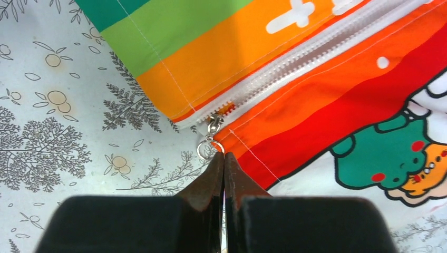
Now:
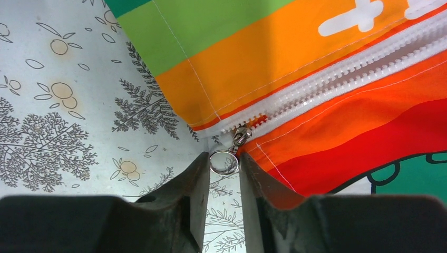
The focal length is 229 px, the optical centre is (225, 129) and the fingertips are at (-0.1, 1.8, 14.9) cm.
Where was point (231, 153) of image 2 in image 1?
[210, 141]
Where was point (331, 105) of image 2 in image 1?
[288, 89]
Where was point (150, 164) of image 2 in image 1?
[138, 157]
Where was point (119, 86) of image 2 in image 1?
[106, 90]
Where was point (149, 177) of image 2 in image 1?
[139, 169]
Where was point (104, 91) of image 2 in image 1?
[93, 95]
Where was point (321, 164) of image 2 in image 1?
[288, 143]
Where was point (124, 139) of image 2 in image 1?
[113, 137]
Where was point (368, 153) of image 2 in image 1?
[326, 129]
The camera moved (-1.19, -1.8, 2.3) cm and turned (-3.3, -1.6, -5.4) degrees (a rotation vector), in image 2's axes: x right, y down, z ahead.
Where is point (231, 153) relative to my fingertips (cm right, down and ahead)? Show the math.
Same point in image 1: (210, 141)
Lens distortion: small
With the camera's turn undone = (210, 141) rotated by (3.3, 1.6, 5.4) degrees = (216, 127)
Disparity in y = 127 - 153 = -26 px
Pixels from centre = 127 - 129 = -2 px
Depth = (focal length * move down - pixels from centre * move ahead) / disparity = (229 * (-1.8) - (-2) * 2.3) / (-26) = (-412.2 - (-4.6)) / (-26) = -407.6 / (-26) = 15.7 cm
Right of the camera = (x - centre x) * depth / focal length = (231 - 225) * 15.7 / 229 = 0.4 cm
Down from the camera = (y - centre y) * depth / focal length = (153 - 129) * 15.7 / 229 = 1.6 cm
From the fingertips = (right, down, depth) - fingertips = (0.4, 1.6, 15.7) - (-0.1, 1.8, 14.9) = (0.5, -0.2, 0.8) cm
Would closing now pinch that exact spot? maybe
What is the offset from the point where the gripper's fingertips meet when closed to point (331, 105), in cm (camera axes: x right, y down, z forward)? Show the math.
Same point in image 1: (288, 89)
Lens distortion: small
With the camera's turn undone = (288, 89) rotated by (3.3, 1.6, 5.4) degrees = (300, 81)
Disparity in x = 300 - 331 = -31 px
Pixels from centre = 300 - 225 = 75 px
Depth = (focal length * move right - pixels from centre * move ahead) / disparity = (229 * (-1.19) - 75 * 2.3) / (-31) = (-272.51 - 172.5) / (-31) = -445.01 / (-31) = 14.4 cm
Right of the camera = (x - centre x) * depth / focal length = (331 - 225) * 14.4 / 229 = 6.7 cm
Down from the camera = (y - centre y) * depth / focal length = (105 - 129) * 14.4 / 229 = -1.5 cm
From the fingertips = (right, down, depth) - fingertips = (6.7, -1.5, 14.4) - (-0.1, 1.8, 14.9) = (6.8, -3.3, -0.5) cm
Would closing now pinch that exact spot? no
